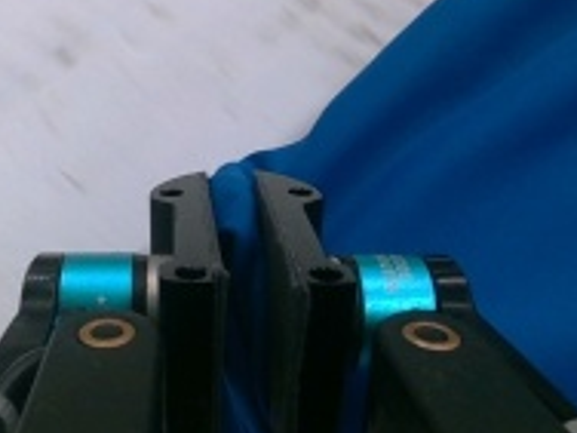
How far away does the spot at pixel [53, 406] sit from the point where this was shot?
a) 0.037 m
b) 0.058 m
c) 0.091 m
b
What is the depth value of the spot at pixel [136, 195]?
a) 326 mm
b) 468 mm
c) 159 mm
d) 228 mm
c
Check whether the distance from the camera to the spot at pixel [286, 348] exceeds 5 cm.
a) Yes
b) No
a
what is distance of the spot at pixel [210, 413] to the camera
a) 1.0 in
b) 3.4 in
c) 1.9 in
b
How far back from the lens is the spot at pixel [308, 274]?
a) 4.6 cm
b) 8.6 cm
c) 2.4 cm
b
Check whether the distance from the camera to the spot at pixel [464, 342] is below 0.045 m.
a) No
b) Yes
a
